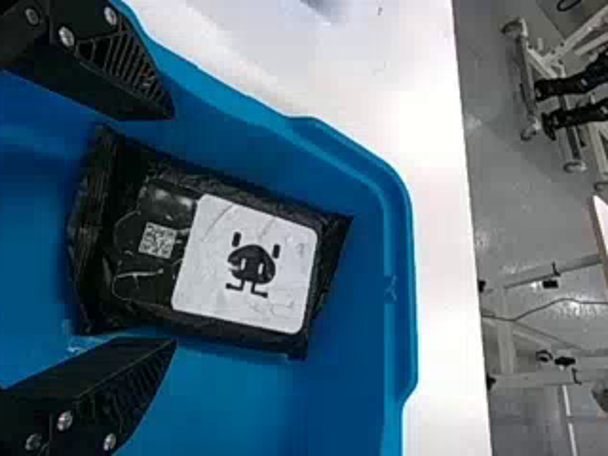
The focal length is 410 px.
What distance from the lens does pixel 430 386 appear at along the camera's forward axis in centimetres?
30.9

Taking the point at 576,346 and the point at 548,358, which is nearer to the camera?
the point at 548,358

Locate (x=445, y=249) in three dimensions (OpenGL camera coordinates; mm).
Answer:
(131, -20, -376)

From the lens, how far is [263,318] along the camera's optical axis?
0.202 metres

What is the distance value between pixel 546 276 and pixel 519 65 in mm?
2549

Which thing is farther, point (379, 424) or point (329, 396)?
point (329, 396)

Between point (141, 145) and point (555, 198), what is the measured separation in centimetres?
303.7

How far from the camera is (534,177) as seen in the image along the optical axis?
8.392 ft

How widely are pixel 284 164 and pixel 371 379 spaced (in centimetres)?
11.6

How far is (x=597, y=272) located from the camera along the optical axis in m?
2.753

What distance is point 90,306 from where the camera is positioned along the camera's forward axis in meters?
0.174

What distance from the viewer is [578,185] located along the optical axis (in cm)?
305.3

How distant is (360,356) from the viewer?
20.7cm

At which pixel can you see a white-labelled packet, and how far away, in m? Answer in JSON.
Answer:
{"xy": [244, 265], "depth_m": 0.203}

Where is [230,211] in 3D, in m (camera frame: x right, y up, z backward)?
(-0.036, 0.008, -0.206)

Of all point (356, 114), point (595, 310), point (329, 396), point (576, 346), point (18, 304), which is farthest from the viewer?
point (595, 310)

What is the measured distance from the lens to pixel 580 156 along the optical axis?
2977mm

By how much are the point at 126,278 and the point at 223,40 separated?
0.189m
